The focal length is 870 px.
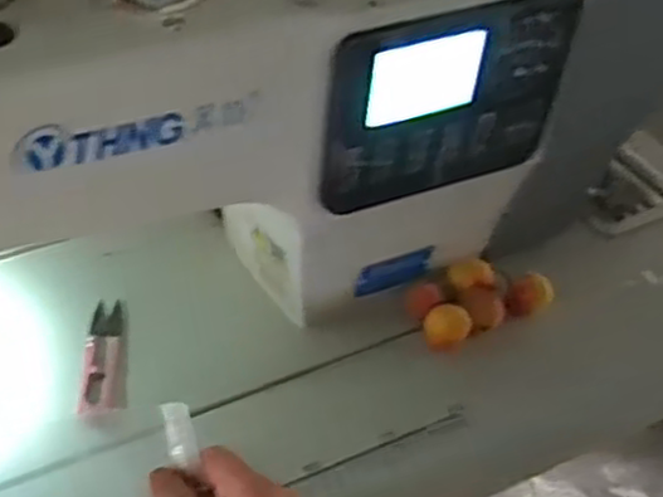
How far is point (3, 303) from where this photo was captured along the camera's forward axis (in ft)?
1.834

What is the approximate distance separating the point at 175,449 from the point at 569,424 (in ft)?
1.283

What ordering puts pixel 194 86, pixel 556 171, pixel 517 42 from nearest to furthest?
pixel 194 86
pixel 517 42
pixel 556 171

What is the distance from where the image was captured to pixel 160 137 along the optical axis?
41.9 centimetres

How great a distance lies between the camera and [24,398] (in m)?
0.508

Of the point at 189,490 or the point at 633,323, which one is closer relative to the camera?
the point at 189,490

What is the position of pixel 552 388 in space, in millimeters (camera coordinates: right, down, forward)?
(166, 111, 711)

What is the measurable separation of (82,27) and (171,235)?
237 millimetres

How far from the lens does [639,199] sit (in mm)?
715

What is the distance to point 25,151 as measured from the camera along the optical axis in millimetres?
388

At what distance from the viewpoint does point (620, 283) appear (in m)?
0.678

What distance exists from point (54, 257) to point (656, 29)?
0.398 m

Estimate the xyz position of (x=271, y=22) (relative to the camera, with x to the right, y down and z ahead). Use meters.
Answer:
(-0.031, -0.104, 0.430)

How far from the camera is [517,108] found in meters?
0.518

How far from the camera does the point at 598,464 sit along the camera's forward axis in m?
1.038

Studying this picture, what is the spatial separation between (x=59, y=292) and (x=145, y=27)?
0.750 feet

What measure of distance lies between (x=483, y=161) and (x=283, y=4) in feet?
0.513

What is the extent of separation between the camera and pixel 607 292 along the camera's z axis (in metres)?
0.681

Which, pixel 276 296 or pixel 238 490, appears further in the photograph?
pixel 276 296

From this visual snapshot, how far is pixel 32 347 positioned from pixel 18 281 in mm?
61

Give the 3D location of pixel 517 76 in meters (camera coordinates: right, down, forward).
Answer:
(0.093, -0.087, 0.504)

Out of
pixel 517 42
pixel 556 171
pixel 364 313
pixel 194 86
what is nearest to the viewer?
pixel 194 86
